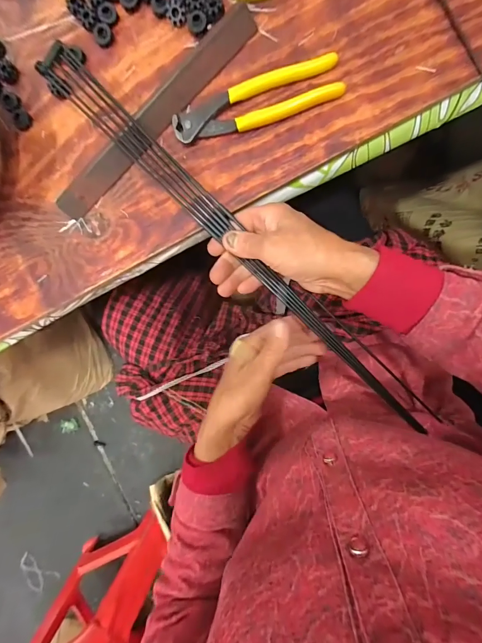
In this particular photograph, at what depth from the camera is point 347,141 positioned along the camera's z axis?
316 mm

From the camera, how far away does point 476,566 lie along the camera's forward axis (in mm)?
164

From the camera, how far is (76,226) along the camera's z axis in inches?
13.86

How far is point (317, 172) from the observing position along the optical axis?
33.9cm

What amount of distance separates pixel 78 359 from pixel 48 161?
81.0 cm

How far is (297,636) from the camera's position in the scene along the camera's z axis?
179 millimetres

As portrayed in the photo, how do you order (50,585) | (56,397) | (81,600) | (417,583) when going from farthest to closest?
(50,585), (81,600), (56,397), (417,583)

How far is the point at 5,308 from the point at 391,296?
41.6cm

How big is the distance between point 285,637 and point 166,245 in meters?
0.323

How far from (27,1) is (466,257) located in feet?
2.432

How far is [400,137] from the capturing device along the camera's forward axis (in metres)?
0.336

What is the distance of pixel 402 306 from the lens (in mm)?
284

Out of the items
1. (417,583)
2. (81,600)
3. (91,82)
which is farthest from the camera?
(81,600)

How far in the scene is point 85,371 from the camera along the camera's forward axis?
42.41 inches

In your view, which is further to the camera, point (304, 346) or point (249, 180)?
point (304, 346)

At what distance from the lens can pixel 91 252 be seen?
35.4 centimetres

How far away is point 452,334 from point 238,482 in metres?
0.254

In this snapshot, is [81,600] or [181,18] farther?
[81,600]

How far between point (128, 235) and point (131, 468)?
116.5 cm

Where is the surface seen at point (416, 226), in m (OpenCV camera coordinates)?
(0.399, -0.215, 0.732)

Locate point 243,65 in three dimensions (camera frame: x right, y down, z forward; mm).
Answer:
(3, -256, 322)

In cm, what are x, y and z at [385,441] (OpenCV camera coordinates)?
(11.8, 9.8, 26.3)

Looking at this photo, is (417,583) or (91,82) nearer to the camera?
(417,583)
